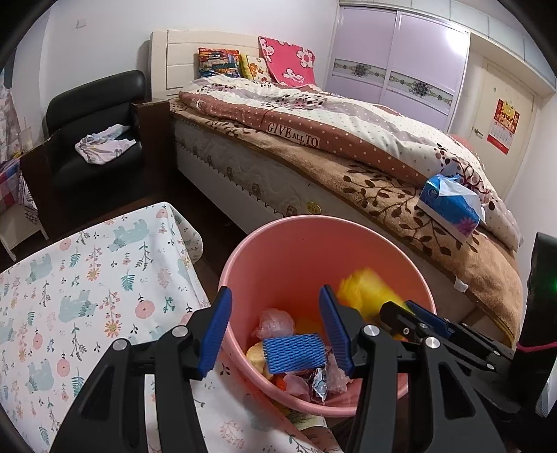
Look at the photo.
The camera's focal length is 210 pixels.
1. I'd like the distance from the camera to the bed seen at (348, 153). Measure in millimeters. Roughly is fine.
471 mm
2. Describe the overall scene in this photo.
A black robotic gripper with blue fingertips is reaching into a pink container holding wrappers and other scraps, in what looks like a bedroom. A bed with patterned bedding and colourful pillows stands behind it, with a black chair to the left. A table with a floral cloth is in the left foreground.
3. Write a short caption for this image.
Robot gripper over a bin in a bedroom
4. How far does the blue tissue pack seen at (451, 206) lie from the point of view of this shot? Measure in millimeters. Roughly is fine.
300 mm
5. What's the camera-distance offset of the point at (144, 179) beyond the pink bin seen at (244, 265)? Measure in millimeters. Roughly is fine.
789 mm
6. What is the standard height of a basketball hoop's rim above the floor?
10 feet (about 3.05 m)
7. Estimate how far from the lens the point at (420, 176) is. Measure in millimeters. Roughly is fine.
399 mm
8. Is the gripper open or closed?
Open
